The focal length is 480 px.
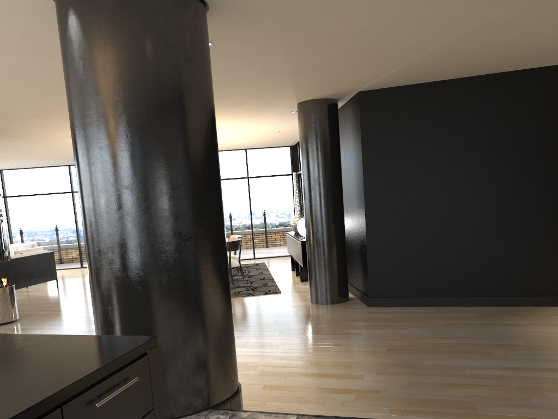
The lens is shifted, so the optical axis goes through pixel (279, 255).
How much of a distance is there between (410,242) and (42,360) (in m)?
5.16

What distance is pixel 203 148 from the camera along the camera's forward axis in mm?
2947

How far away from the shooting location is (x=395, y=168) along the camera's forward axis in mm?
5967

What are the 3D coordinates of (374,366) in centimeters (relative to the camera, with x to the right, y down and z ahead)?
(83, 96, 415)

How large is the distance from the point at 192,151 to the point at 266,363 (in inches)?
89.6

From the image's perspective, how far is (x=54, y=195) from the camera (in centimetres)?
1269

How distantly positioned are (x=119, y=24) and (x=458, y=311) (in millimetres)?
4740

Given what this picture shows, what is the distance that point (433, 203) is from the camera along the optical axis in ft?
19.3

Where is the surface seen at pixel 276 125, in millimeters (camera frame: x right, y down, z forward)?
(-43, -2254, 8357)

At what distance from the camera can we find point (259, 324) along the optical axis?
5834mm

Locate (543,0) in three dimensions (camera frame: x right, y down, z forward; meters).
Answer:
(1.85, -1.78, 3.36)

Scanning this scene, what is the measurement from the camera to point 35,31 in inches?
128

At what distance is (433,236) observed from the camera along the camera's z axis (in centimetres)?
595

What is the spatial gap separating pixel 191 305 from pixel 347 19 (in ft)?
7.58

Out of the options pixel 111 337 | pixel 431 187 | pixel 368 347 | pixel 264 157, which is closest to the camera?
pixel 111 337

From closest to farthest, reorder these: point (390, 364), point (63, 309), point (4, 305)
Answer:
point (390, 364), point (4, 305), point (63, 309)

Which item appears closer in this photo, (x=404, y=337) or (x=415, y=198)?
(x=404, y=337)

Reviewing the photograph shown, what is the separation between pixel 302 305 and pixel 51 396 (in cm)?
554

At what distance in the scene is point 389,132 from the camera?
5.93 metres

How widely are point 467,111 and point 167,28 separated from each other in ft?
13.4

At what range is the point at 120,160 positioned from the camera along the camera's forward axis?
2.71 meters

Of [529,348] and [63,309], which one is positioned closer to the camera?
[529,348]

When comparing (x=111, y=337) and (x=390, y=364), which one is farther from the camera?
(x=390, y=364)
